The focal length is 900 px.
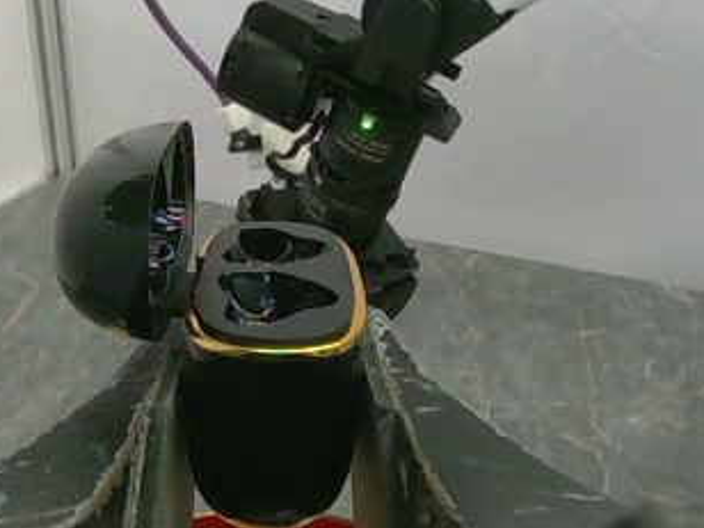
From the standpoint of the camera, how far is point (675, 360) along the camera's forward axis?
2.227 ft

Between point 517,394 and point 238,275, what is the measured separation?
1.754 feet

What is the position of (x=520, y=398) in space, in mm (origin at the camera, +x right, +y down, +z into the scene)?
(114, 92, 630)

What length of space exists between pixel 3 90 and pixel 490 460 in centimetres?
92.9

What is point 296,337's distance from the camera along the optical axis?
112mm

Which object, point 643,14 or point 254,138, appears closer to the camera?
point 254,138

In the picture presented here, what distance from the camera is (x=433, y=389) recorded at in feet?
0.369

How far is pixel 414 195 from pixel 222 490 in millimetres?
772

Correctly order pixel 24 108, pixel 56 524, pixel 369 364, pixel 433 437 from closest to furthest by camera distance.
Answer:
pixel 56 524 → pixel 433 437 → pixel 369 364 → pixel 24 108

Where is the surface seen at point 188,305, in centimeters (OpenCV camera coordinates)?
(-2.2, 0.5, 11.7)

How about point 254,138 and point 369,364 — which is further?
point 254,138

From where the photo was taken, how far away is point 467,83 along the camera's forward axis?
32.15 inches

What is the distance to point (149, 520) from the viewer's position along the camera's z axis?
0.078 meters

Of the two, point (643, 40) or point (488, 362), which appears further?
point (643, 40)

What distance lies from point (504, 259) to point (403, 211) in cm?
12.3

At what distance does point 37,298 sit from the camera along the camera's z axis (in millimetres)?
728

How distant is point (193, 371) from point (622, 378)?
585 mm

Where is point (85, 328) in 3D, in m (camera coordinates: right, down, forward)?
(-0.209, 0.050, 0.691)

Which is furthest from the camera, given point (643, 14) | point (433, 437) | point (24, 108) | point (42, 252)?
point (24, 108)

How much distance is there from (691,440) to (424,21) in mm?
332

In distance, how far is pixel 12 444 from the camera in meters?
0.565

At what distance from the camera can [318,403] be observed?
0.376 feet

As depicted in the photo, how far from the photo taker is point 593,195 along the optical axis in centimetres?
82.0
